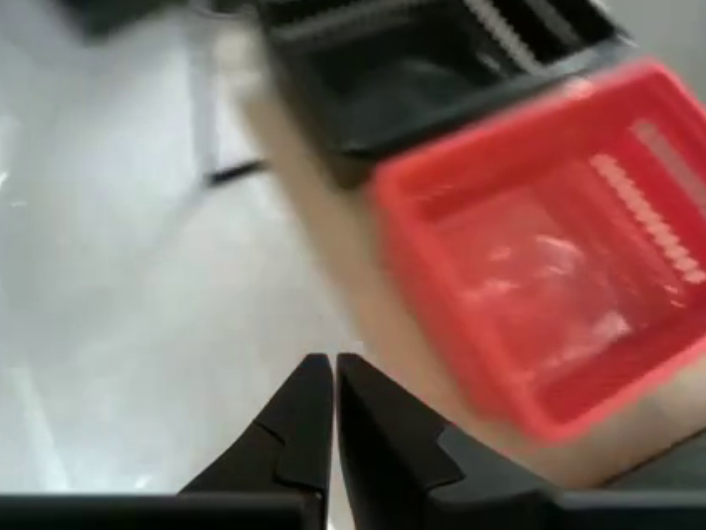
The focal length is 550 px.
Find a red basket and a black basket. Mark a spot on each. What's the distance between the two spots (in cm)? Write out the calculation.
Red basket: pixel (594, 238), depth ≈ 25.6 cm
Black basket: pixel (399, 66), depth ≈ 28.1 cm
Difference in the image plane ≈ 12.7 cm
Depth difference = 28.1 - 25.6 = 2.5 cm
Distance = √(difference in the image plane² + depth difference²) = √(12.7² + 2.5²) = 12.9 cm
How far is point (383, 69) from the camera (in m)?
0.278
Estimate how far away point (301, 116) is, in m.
0.259
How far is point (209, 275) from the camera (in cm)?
40.6
